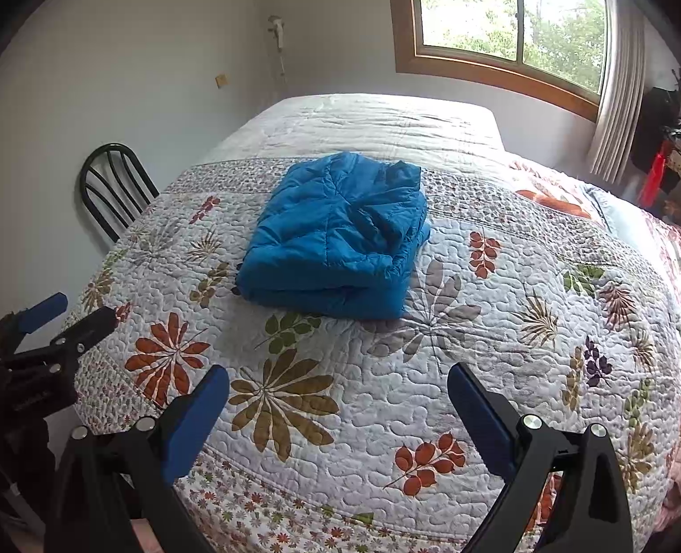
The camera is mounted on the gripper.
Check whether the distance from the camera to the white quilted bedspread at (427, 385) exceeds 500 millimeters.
No.
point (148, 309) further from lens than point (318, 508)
Yes.
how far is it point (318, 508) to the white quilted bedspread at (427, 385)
~184 millimeters
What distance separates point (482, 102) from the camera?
1281 millimeters.
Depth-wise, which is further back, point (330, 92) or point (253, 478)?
That's point (330, 92).
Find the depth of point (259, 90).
Roughly 1536 millimeters from the viewpoint.
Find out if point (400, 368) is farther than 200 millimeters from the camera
Yes.
